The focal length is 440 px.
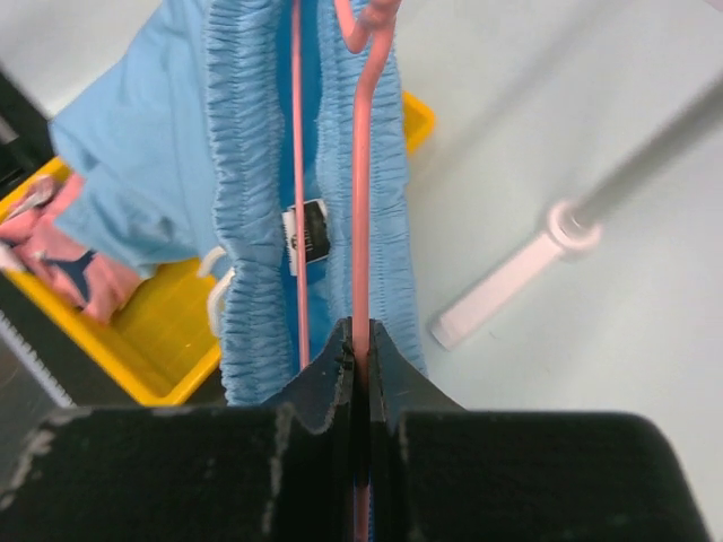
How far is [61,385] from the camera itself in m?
0.410

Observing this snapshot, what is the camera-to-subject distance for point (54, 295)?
37.7 cm

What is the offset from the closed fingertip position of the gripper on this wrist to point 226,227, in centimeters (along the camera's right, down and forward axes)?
(-5.3, -3.5, 2.0)

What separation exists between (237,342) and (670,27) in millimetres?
668

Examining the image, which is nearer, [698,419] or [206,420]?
[206,420]

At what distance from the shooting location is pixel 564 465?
0.032m

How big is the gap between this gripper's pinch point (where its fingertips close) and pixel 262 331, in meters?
0.045

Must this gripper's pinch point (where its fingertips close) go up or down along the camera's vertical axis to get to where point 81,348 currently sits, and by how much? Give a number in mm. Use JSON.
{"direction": "down", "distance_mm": 55}

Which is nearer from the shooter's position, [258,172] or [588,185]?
[258,172]

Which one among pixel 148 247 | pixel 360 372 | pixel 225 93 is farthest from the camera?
pixel 148 247

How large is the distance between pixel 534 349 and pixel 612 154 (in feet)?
0.814

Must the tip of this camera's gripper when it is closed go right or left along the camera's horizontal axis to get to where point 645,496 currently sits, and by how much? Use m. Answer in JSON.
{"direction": "right", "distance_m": 0.021}

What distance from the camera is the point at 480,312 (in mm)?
425

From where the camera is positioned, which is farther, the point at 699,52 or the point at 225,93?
the point at 699,52

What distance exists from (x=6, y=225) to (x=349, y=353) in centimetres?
41.4

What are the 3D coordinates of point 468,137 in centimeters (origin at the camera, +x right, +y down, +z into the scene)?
(11.5, -15.4, 49.9)

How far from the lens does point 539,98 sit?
1.693ft

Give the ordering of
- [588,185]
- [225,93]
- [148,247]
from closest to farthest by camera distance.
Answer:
[225,93] < [148,247] < [588,185]

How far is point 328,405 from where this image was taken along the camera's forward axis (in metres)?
0.076

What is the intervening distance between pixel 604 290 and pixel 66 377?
0.537 metres

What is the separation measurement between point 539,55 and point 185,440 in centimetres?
61.4

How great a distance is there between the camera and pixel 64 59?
1.682 ft

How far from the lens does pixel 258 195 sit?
0.574 feet

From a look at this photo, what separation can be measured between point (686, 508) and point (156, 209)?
404mm

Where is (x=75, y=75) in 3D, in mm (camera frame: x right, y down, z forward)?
(-339, -231, 508)

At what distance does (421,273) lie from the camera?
454mm

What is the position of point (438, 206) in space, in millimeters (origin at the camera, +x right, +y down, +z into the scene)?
(78, -72, 475)
